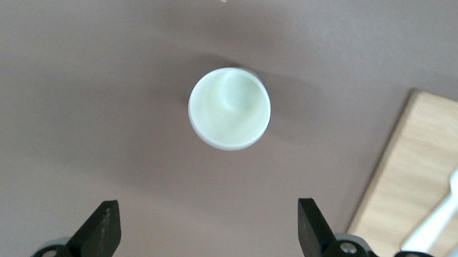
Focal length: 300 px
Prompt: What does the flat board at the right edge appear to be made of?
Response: It appears to be made of light-coloured wood.

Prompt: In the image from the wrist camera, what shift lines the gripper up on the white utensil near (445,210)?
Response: right by 253 mm; down by 89 mm

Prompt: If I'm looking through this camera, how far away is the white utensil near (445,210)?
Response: roughly 333 mm

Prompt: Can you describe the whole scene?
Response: A pale, round cup sits on a plain greyish-brown surface, seen from above. A light wooden board with a white utensil on it is partly visible at the right. Two black gripper fingers reach in from the bottom edge.

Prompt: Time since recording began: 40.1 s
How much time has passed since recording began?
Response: 40.1 s

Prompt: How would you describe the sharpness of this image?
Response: Somewhat soft and slightly blurry

